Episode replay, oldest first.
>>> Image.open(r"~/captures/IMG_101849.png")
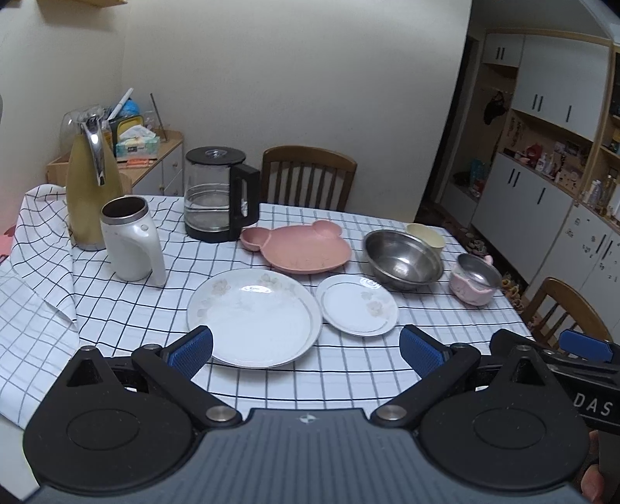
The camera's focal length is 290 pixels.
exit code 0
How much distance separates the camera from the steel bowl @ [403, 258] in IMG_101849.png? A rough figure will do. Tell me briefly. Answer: Looks like 0.66 m.
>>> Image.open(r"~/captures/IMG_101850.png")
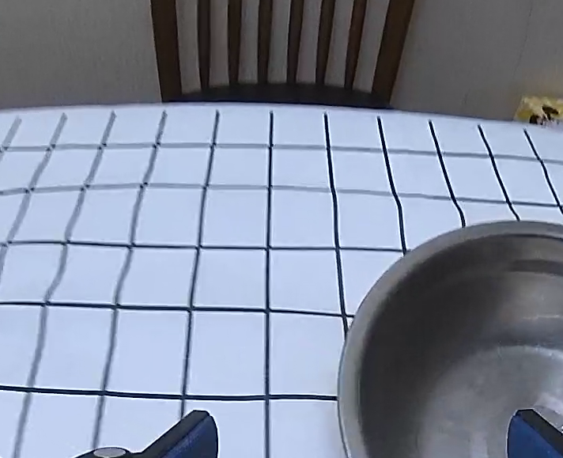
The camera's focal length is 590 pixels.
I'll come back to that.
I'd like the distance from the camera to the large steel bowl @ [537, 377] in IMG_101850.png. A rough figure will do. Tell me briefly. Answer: Maybe 0.27 m.
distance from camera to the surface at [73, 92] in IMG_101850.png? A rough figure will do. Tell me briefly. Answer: About 1.10 m.
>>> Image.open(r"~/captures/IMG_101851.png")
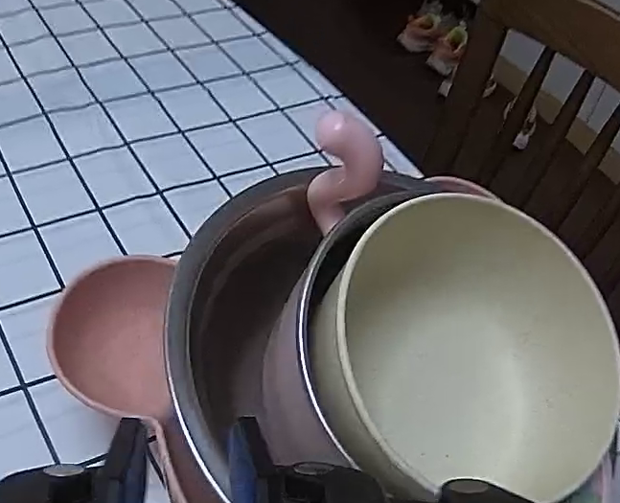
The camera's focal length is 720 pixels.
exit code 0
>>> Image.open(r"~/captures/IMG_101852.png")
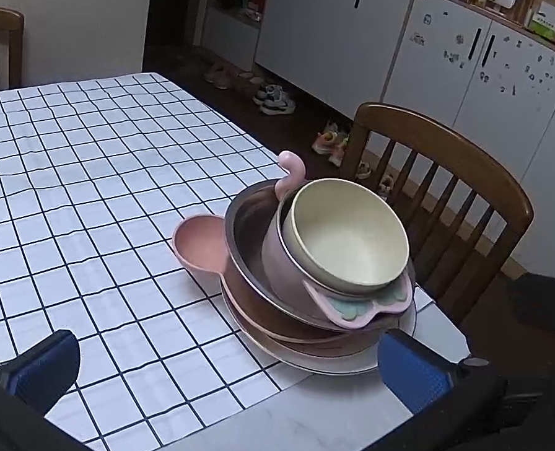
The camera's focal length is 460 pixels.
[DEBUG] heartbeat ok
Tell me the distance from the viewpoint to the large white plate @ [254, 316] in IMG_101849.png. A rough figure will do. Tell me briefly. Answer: Depth: 0.45 m.
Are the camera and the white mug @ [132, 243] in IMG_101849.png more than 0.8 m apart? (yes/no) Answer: No.
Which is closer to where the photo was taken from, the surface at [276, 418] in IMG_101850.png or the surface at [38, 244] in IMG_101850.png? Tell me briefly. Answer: Looks like the surface at [276, 418] in IMG_101850.png.
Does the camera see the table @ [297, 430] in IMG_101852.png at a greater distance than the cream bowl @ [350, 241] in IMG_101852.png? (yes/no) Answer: No.
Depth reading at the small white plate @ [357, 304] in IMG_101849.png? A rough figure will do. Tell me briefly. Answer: 0.51 m or so.
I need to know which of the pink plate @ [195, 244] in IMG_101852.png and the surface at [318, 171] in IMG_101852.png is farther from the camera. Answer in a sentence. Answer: That's the surface at [318, 171] in IMG_101852.png.
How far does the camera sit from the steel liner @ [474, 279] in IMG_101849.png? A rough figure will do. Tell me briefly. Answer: Maybe 0.52 m.
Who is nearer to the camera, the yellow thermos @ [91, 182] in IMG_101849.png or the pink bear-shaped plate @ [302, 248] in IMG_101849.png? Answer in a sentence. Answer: I'd say the yellow thermos.
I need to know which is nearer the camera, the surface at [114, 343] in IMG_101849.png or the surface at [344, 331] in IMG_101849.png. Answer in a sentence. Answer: The surface at [114, 343] in IMG_101849.png is closest.
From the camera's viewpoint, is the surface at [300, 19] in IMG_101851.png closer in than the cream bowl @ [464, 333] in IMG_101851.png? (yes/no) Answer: No.
